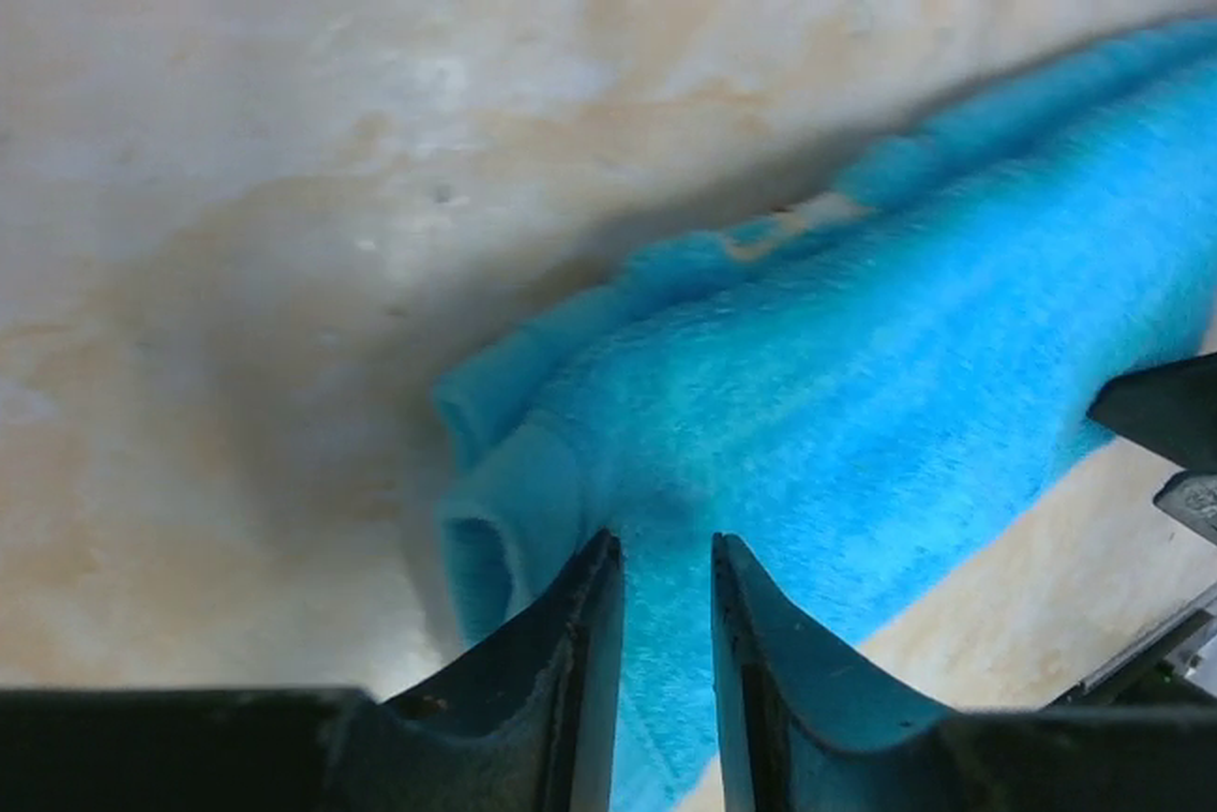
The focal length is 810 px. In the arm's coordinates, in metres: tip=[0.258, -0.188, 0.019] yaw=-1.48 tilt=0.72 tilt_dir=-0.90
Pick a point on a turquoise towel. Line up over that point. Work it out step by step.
Turquoise towel: pixel (829, 370)
Where the gripper would land: (664, 555)
Gap right in the picture: about 0.034 m
Gap up in the picture: about 0.030 m
Picture right, in the arm's axes = (cos(yaw), sin(yaw)) = (cos(-1.48), sin(-1.48)) = (0.091, -0.996)
Picture up, in the arm's axes = (-sin(yaw), cos(yaw)) = (0.996, 0.091)
Move = gap right * picture right + gap up * picture up = 0.034 * (0.091, -0.996) + 0.030 * (0.996, 0.091) = (0.033, -0.031) m
New position = tip + move = (0.258, -0.188) + (0.033, -0.031) = (0.291, -0.219) m
Length of the move = sqrt(0.033^2 + (-0.031)^2) = 0.045 m
Already lined up (within 0.02 m)? 0.045 >= 0.02, so no
